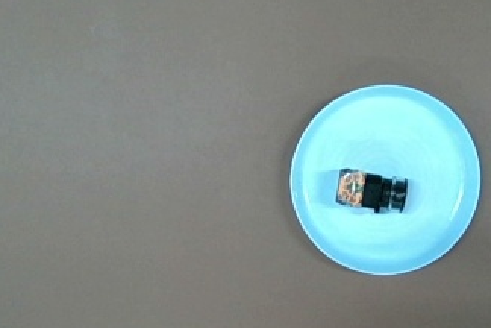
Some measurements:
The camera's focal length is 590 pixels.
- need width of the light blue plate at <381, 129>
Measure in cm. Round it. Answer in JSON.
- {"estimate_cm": 19}
